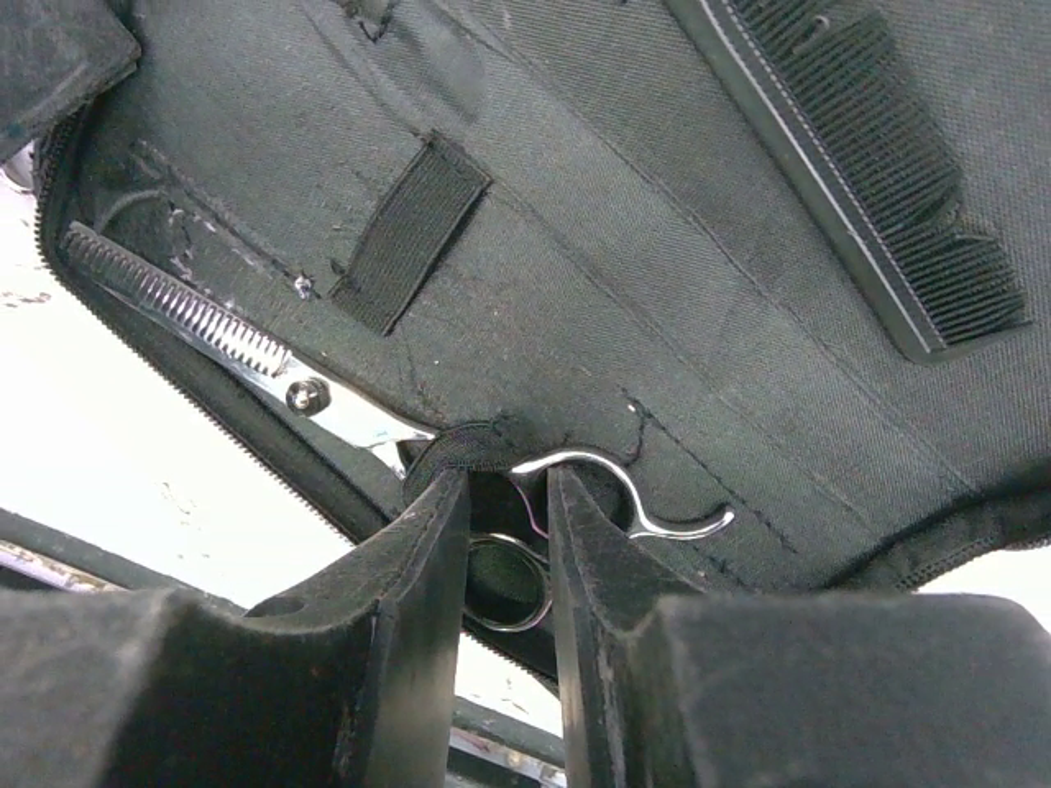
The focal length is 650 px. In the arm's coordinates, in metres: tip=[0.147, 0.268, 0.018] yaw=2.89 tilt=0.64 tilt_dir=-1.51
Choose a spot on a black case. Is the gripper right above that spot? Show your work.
Black case: pixel (657, 279)
Going straight down, the gripper lands at: (506, 478)
Gap right in the picture ≈ 0.032 m
Gap up in the picture ≈ 0.047 m
Picture right, in the arm's axes = (cos(yaw), sin(yaw)) = (cos(2.89), sin(2.89)) = (-0.969, 0.249)
Picture up, in the arm's axes = (-sin(yaw), cos(yaw)) = (-0.249, -0.969)
Move = gap right * picture right + gap up * picture up = 0.032 * (-0.969, 0.249) + 0.047 * (-0.249, -0.969) = (-0.043, -0.038) m
Goal = tip + move = (0.147, 0.268) + (-0.043, -0.038) = (0.104, 0.230) m
Length of the move = sqrt((-0.043)^2 + (-0.038)^2) = 0.057 m
Lined up (within 0.02 m)? 0.057 >= 0.02, so no
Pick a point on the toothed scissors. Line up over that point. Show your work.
Toothed scissors: pixel (248, 348)
Going straight down, the gripper lands at: (506, 478)
Gap right in the picture ≈ -0.064 m
Gap up in the picture ≈ 0.030 m
Picture right, in the arm's axes = (cos(yaw), sin(yaw)) = (cos(2.89), sin(2.89)) = (-0.969, 0.249)
Picture up, in the arm's axes = (-sin(yaw), cos(yaw)) = (-0.249, -0.969)
Move = gap right * picture right + gap up * picture up = -0.064 * (-0.969, 0.249) + 0.030 * (-0.249, -0.969) = (0.055, -0.045) m
Goal = tip + move = (0.147, 0.268) + (0.055, -0.045) = (0.202, 0.223) m
Length of the move = sqrt(0.055^2 + (-0.045)^2) = 0.071 m
Lined up to begin with (within 0.02 m)? 0.071 >= 0.02, so no
